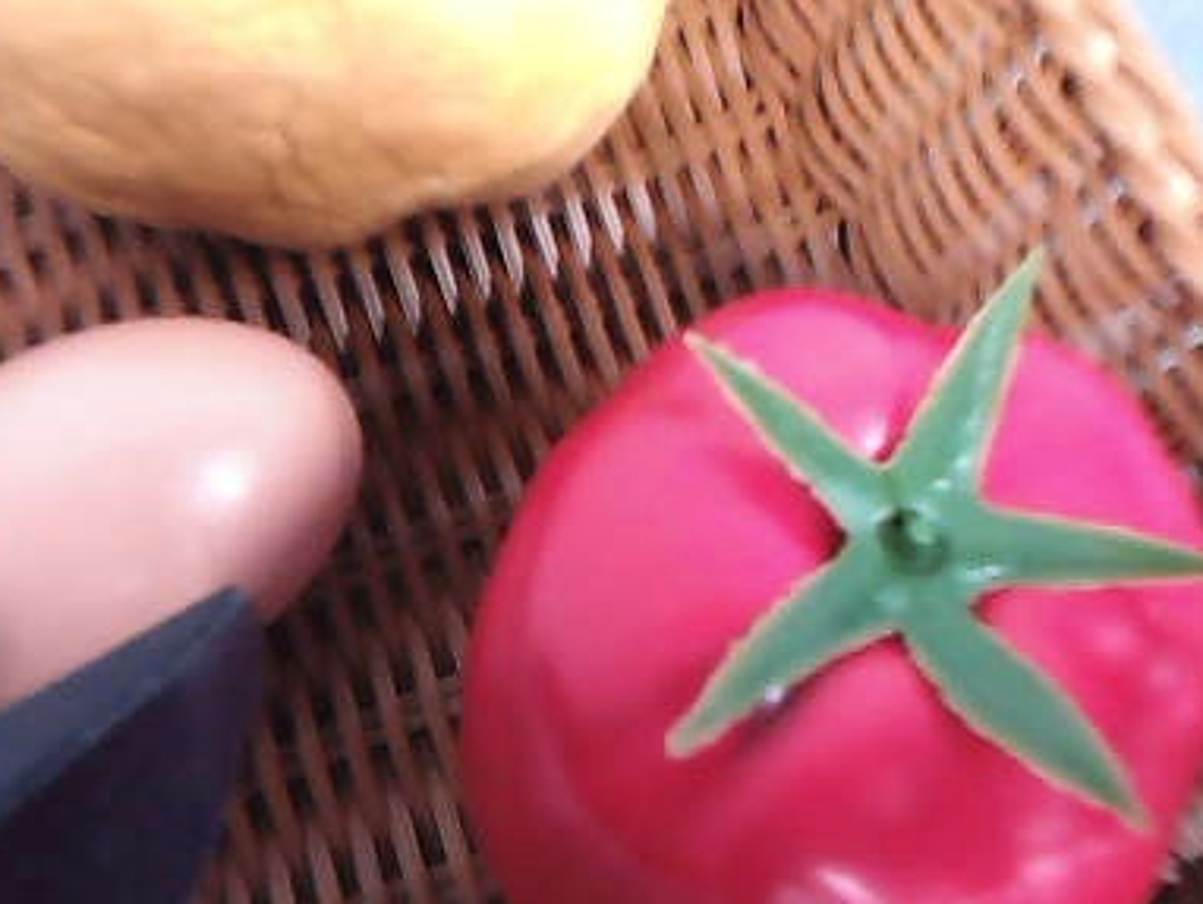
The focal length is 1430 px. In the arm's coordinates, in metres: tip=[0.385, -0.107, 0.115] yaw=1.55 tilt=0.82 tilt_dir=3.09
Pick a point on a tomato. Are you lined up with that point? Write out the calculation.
Tomato: pixel (829, 776)
Spot straight below the gripper: (799, 631)
Error right in the picture ≈ 0.002 m
Error up in the picture ≈ -0.012 m
Picture right, in the arm's axes = (cos(yaw), sin(yaw)) = (cos(1.55), sin(1.55)) = (0.021, 1.000)
Picture up, in the arm's axes = (-sin(yaw), cos(yaw)) = (-1.000, 0.021)
Move = error right × picture right + error up × picture up = 0.002 × (0.021, 1.000) + (-0.012) × (-1.000, 0.021) = (0.012, 0.002) m
Target = tip + move = (0.385, -0.107) + (0.012, 0.002) = (0.397, -0.105) m
Length of the move = √(0.012² + 0.002²) = 0.012 m
Lined up (within 0.02 m)? 0.012 < 0.02, so yes
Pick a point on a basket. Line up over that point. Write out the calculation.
Basket: pixel (1081, 55)
Spot straight below the gripper: (799, 631)
Error right in the picture ≈ 0.036 m
Error up in the picture ≈ 0.074 m
Picture right, in the arm's axes = (cos(yaw), sin(yaw)) = (cos(1.55), sin(1.55)) = (0.021, 1.000)
Picture up, in the arm's axes = (-sin(yaw), cos(yaw)) = (-1.000, 0.021)
Move = error right × picture right + error up × picture up = 0.036 × (0.021, 1.000) + 0.074 × (-1.000, 0.021) = (-0.073, 0.038) m
Target = tip + move = (0.385, -0.107) + (-0.073, 0.038) = (0.312, -0.069) m
Length of the move = √((-0.073)² + 0.038²) = 0.082 m
Lined up before moving (within 0.02 m)? 0.082 ≥ 0.02, so no
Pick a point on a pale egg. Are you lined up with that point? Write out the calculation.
Pale egg: pixel (89, 511)
Spot straight below the gripper: (799, 631)
Error right in the picture ≈ -0.079 m
Error up in the picture ≈ 0.020 m
Picture right, in the arm's axes = (cos(yaw), sin(yaw)) = (cos(1.55), sin(1.55)) = (0.021, 1.000)
Picture up, in the arm's axes = (-sin(yaw), cos(yaw)) = (-1.000, 0.021)
Move = error right × picture right + error up × picture up = -0.079 × (0.021, 1.000) + 0.020 × (-1.000, 0.021) = (-0.022, -0.079) m
Target = tip + move = (0.385, -0.107) + (-0.022, -0.079) = (0.363, -0.186) m
Length of the move = √((-0.022)² + (-0.079)²) = 0.082 m
Lined up (within 0.02 m)? 0.082 ≥ 0.02, so no
